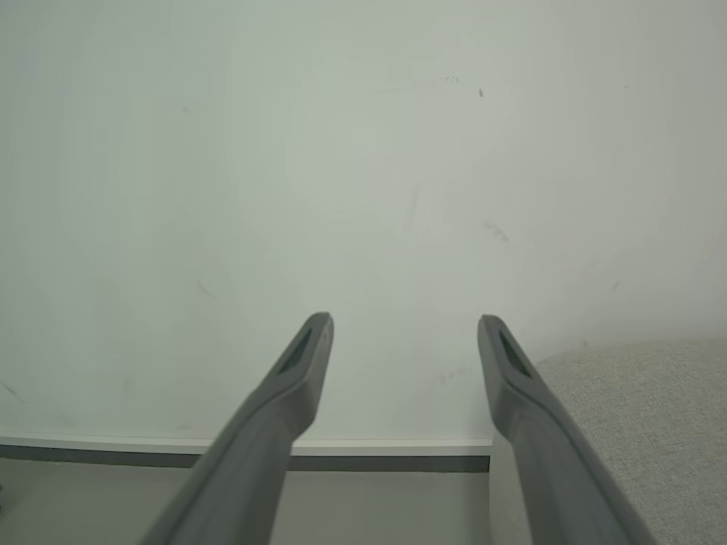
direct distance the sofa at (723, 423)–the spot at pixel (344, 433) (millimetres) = 545
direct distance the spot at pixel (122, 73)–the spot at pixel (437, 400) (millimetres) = 618
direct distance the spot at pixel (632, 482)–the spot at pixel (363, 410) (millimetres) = 454
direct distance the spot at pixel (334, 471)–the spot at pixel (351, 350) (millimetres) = 272
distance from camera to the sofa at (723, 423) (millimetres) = 220
